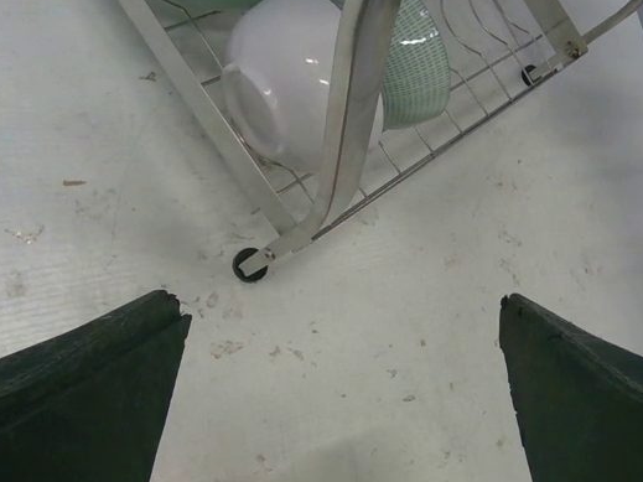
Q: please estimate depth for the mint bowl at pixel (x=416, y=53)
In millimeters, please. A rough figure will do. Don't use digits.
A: Three hundred twenty-five millimetres.
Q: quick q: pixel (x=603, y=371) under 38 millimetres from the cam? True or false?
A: False.
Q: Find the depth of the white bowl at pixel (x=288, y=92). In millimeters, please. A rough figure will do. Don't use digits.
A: Two hundred eighty-six millimetres.
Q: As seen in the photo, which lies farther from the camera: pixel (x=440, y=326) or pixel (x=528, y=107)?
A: Pixel (x=528, y=107).
